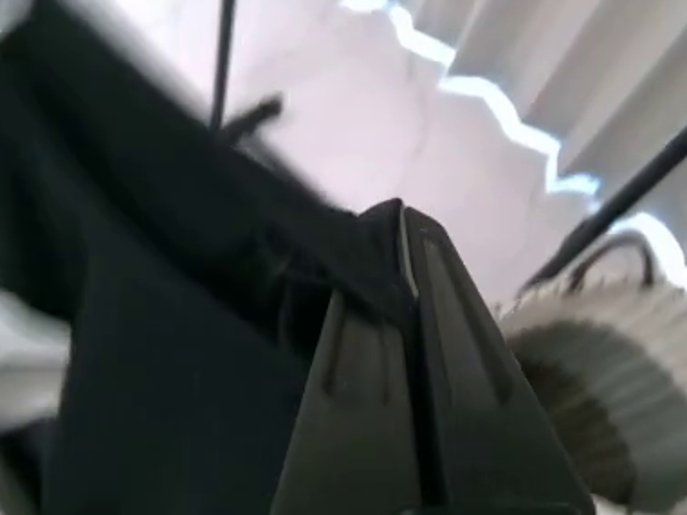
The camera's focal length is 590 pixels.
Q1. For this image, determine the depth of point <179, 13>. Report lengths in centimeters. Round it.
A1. About 149 centimeters.

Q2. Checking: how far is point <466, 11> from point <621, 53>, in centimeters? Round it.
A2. About 38 centimeters.

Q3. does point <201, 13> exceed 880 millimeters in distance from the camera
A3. Yes.

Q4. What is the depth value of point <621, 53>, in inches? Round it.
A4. About 47 inches.

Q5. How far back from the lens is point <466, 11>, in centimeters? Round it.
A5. About 138 centimeters.

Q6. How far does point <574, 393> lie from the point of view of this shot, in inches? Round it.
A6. About 43 inches.

